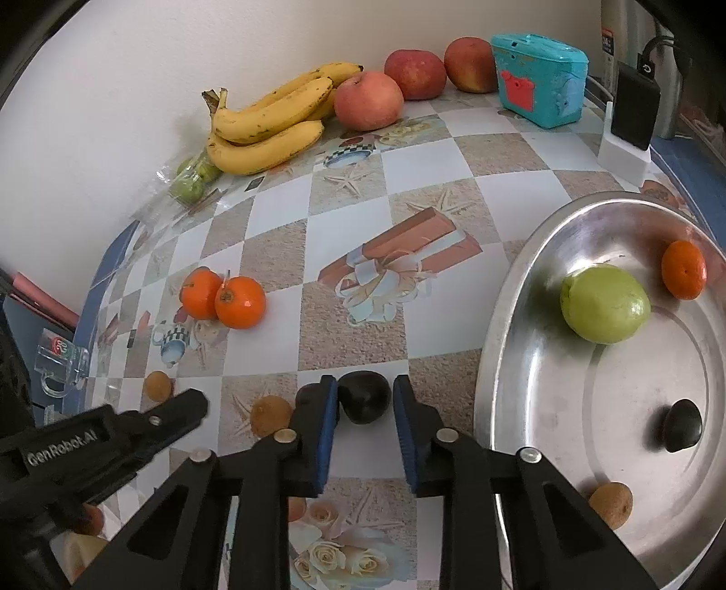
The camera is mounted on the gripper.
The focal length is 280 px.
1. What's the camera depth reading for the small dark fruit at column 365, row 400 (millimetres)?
~124 mm
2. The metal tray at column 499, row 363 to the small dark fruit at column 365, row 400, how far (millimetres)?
~62 mm
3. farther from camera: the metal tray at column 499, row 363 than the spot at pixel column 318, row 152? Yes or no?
no
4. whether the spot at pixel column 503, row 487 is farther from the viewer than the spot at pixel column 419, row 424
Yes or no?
no
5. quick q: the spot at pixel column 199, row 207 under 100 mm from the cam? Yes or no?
no
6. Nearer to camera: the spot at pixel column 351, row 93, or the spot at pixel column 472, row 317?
the spot at pixel column 472, row 317
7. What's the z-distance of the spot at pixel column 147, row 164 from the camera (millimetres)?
~369 mm
